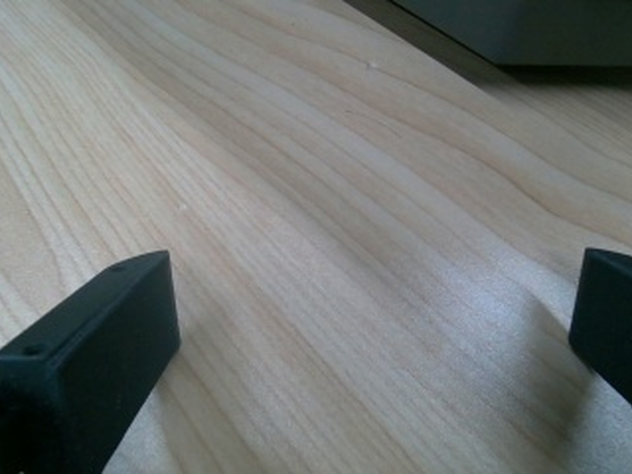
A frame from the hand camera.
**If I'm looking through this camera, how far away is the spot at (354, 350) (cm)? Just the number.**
10.8

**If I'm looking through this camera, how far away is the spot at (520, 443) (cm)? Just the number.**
9.7

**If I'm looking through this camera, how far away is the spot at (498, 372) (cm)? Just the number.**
10.4

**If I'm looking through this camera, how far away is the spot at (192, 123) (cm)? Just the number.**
14.6

